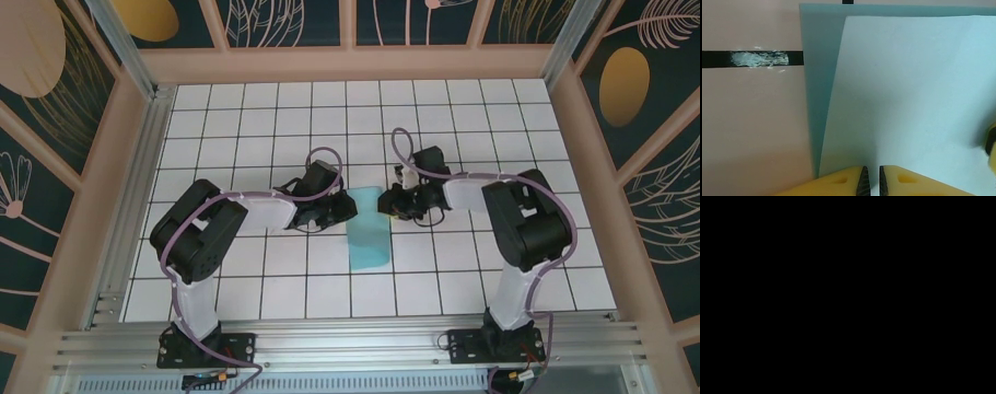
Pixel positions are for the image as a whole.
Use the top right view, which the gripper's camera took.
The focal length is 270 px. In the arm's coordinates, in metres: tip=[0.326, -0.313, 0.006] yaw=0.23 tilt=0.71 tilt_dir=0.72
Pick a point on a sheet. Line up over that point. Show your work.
Sheet: pixel (925, 90)
Going straight down, the gripper lands at: (870, 176)
Gap right in the image ≈ 0.023 m
Gap up in the image ≈ 0.028 m
Image right, in the arm's axes = (cos(yaw), sin(yaw)) = (cos(0.23), sin(0.23)) = (0.974, 0.228)
Image up, in the arm's axes = (-sin(yaw), cos(yaw)) = (-0.228, 0.974)
Move = gap right * image right + gap up * image up = 0.023 * (0.974, 0.228) + 0.028 * (-0.228, 0.974) = (0.016, 0.033) m
Goal = tip + move = (0.326, -0.313) + (0.016, 0.033) = (0.342, -0.280) m
Distance to move = sqrt(0.016^2 + 0.033^2) = 0.037 m
Lined up already (within 0.02 m)? 0.037 >= 0.02, so no
